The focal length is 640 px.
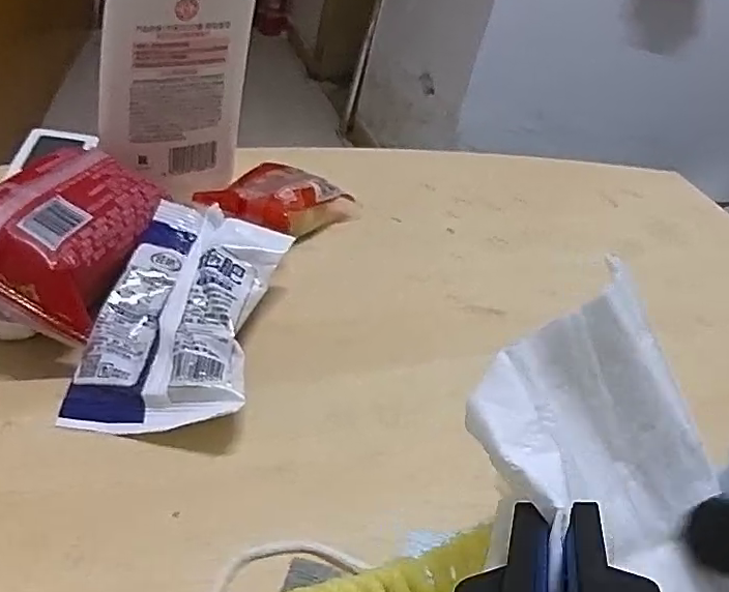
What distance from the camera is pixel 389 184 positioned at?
1.354 feet

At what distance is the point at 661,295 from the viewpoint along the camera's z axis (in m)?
0.35

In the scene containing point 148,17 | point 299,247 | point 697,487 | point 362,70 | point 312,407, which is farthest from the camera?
point 362,70

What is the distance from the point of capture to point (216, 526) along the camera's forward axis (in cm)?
19.6

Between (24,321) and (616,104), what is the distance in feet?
5.78

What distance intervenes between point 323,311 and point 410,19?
72.16 inches

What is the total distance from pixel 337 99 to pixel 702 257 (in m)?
2.52

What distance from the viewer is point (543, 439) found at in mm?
119

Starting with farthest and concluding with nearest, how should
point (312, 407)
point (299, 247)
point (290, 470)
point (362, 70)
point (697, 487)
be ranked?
point (362, 70) > point (299, 247) > point (312, 407) > point (290, 470) > point (697, 487)

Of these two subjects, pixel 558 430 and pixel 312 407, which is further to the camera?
pixel 312 407

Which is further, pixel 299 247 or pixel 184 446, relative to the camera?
pixel 299 247

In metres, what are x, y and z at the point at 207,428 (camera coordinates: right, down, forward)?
(-0.060, 0.047, 0.230)

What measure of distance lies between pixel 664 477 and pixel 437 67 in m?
1.74

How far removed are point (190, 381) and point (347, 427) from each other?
6.2 cm

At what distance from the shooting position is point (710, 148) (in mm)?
1875

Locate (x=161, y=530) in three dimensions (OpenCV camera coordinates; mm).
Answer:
(-70, 72, 192)

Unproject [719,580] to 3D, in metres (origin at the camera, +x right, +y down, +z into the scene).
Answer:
(0.078, 0.065, 0.118)

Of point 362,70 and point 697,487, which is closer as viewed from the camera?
point 697,487

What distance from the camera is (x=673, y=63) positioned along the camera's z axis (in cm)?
163.3

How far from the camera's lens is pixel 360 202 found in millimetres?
389

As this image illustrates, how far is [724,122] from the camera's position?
1814mm

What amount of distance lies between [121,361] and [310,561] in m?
0.11

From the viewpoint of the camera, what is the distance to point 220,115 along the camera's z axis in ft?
1.10
